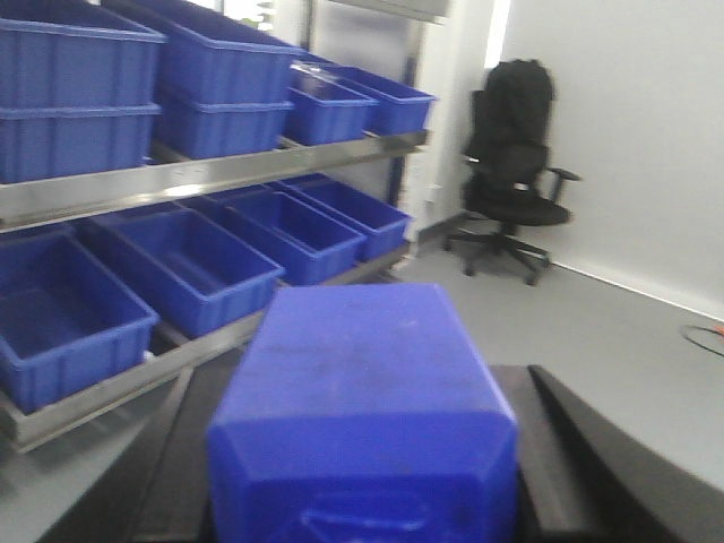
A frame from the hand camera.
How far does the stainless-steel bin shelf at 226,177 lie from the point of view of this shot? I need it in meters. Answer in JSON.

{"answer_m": 1.386}

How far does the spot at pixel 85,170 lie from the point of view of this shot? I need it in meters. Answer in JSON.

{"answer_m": 1.155}

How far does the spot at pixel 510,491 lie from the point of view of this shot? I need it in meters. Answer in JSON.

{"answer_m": 0.074}

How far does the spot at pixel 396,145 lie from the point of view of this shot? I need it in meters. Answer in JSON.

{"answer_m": 2.184}

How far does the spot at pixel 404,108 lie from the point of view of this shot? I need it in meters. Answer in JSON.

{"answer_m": 2.155}

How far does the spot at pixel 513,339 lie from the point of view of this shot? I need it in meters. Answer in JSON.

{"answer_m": 2.294}

